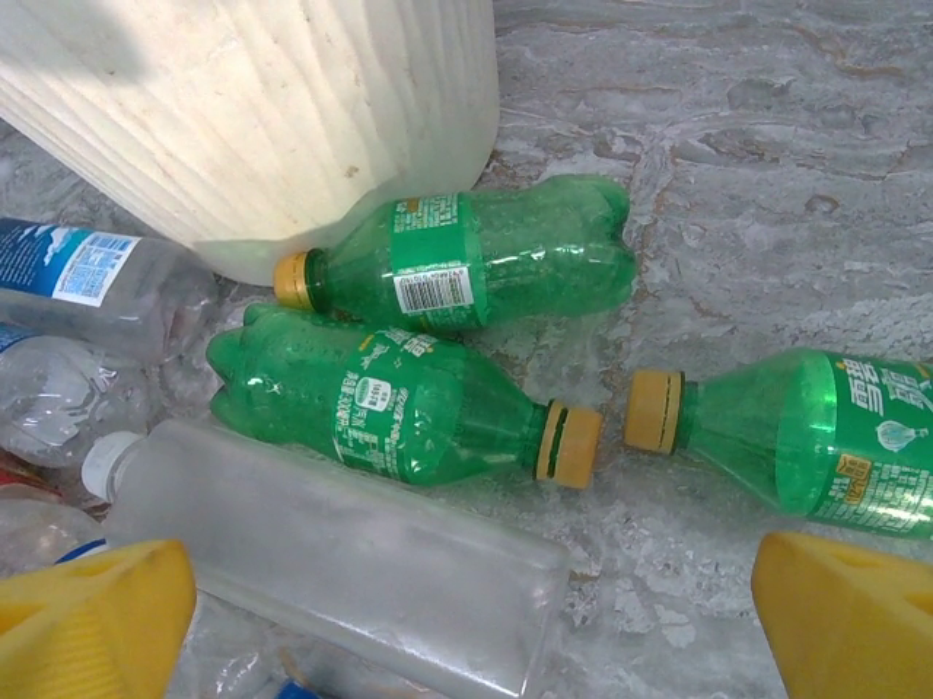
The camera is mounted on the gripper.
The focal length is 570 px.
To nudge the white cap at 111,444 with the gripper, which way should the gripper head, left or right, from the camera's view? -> left
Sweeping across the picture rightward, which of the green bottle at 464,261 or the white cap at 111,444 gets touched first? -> the white cap
